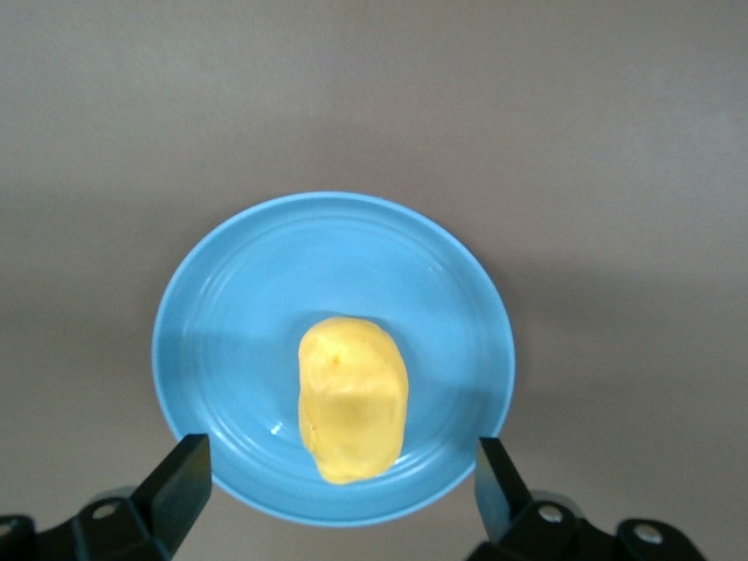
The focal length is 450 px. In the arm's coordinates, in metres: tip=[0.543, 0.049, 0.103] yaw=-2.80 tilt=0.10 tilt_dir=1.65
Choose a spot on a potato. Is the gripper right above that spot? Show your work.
Potato: pixel (352, 367)
Going straight down, the gripper lands at: (357, 375)
Offset right in the image ~ -0.003 m
Offset up in the image ~ 0.003 m
Image right, in the arm's axes = (cos(yaw), sin(yaw)) = (cos(-2.80), sin(-2.80)) = (-0.942, -0.335)
Image up, in the arm's axes = (-sin(yaw), cos(yaw)) = (0.335, -0.942)
Move = offset right * image right + offset up * image up = -0.003 * (-0.942, -0.335) + 0.003 * (0.335, -0.942) = (0.004, -0.002) m
New position = tip + move = (0.543, 0.049) + (0.004, -0.002) = (0.547, 0.047) m
Distance to move = sqrt(0.004**2 + (-0.002)**2) = 0.004 m
Lined up (within 0.02 m)? 0.004 < 0.02, so yes
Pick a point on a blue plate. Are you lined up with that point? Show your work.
Blue plate: pixel (299, 260)
Going straight down, the gripper lands at: (357, 375)
Offset right in the image ~ -0.033 m
Offset up in the image ~ 0.052 m
Image right, in the arm's axes = (cos(yaw), sin(yaw)) = (cos(-2.80), sin(-2.80)) = (-0.942, -0.335)
Image up, in the arm's axes = (-sin(yaw), cos(yaw)) = (0.335, -0.942)
Move = offset right * image right + offset up * image up = -0.033 * (-0.942, -0.335) + 0.052 * (0.335, -0.942) = (0.049, -0.038) m
New position = tip + move = (0.543, 0.049) + (0.049, -0.038) = (0.592, 0.011) m
Distance to move = sqrt(0.049**2 + (-0.038)**2) = 0.062 m
Lined up (within 0.02 m)? 0.062 >= 0.02, so no
